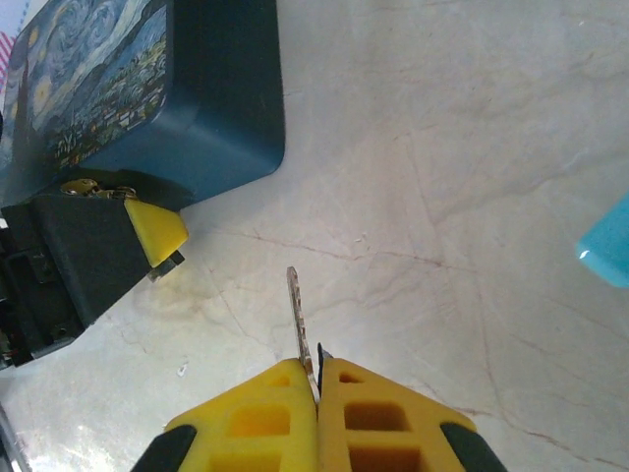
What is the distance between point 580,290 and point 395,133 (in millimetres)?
93

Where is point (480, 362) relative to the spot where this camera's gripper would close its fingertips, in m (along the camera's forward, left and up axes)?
(0.044, -0.059, -0.009)

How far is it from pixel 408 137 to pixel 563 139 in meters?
0.057

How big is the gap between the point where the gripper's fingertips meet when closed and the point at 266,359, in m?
0.104

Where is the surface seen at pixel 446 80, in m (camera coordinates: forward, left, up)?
(0.161, -0.057, 0.066)

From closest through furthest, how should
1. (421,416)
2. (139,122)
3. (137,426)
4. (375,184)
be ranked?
(421,416), (139,122), (375,184), (137,426)

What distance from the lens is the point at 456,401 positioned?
140 millimetres

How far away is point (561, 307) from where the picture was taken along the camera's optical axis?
126 mm

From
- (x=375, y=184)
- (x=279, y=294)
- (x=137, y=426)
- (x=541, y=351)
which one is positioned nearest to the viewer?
(x=541, y=351)

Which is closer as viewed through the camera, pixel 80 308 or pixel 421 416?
pixel 421 416

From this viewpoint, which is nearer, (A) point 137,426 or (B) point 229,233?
(B) point 229,233

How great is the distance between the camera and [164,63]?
14.6 cm

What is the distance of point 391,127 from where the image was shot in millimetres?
172

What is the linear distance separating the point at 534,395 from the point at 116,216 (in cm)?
18.4

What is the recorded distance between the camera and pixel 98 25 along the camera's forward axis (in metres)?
0.185

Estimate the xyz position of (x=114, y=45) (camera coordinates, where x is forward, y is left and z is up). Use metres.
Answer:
(0.172, 0.088, 0.086)

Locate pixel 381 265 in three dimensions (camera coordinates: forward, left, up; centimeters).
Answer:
(16.4, -3.1, -1.2)

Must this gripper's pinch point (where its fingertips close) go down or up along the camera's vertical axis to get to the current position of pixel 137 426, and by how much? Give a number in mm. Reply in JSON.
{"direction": "down", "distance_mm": 84}

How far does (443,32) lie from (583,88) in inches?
2.41

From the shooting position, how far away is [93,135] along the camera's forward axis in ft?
0.552

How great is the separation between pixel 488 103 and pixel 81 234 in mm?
177

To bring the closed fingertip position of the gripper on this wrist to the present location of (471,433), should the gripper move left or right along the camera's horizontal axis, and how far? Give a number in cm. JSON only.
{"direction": "right", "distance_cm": 2.4}

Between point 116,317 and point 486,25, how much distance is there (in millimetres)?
280

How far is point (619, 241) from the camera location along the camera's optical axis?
0.102 metres

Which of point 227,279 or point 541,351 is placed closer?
point 541,351

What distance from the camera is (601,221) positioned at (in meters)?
0.107

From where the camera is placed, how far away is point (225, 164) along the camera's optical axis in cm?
18.8
